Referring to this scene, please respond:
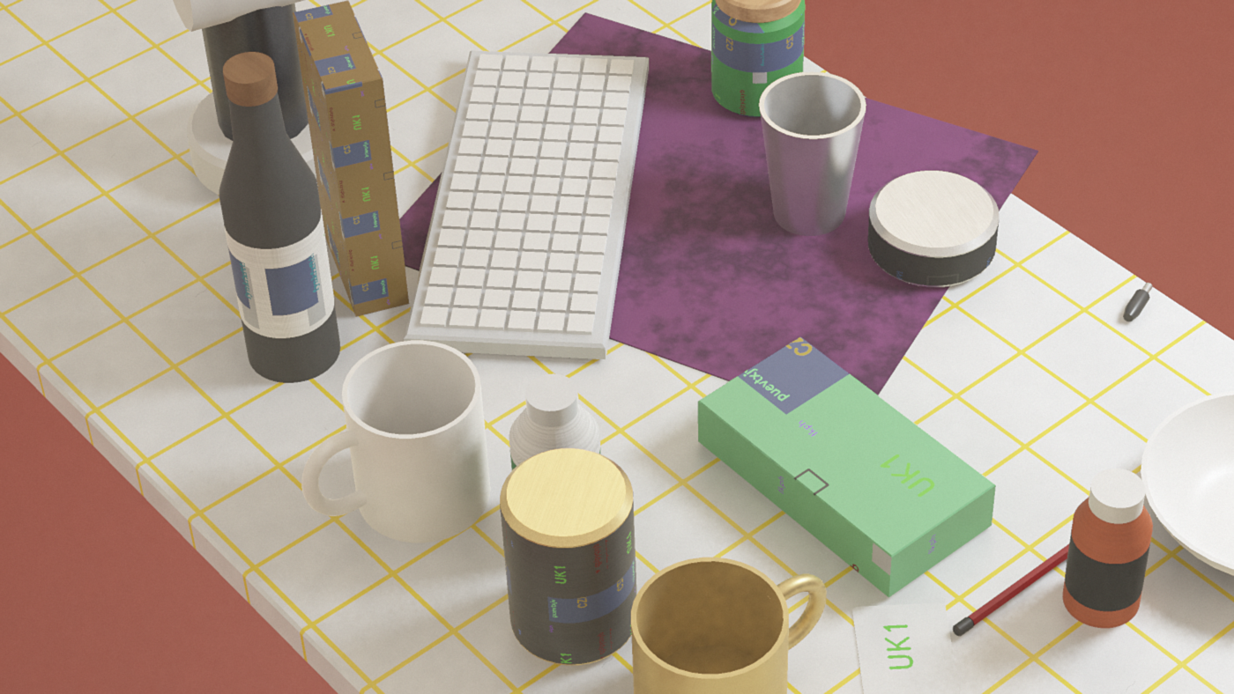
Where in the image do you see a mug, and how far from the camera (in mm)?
[413, 468], 1512 mm

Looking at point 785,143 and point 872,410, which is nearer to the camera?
point 872,410

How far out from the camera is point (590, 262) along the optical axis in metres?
1.705

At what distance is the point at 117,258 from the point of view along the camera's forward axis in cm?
175.0

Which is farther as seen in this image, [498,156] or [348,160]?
[498,156]

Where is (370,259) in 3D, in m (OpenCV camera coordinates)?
(-0.159, -0.056, 1.671)

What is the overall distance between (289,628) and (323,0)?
1.985ft

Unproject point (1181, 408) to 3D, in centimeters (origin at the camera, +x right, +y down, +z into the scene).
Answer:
(34.1, 3.7, 156.8)

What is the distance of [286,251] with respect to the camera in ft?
5.193

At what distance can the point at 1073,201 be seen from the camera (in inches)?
121.62

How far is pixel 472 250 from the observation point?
67.62 inches

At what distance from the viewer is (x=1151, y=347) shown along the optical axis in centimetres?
165.9

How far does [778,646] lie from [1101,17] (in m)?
2.108

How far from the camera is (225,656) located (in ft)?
8.617

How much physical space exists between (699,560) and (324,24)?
0.431 meters

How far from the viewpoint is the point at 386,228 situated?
1658mm

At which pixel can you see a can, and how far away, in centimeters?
[932,229], 169.2 centimeters
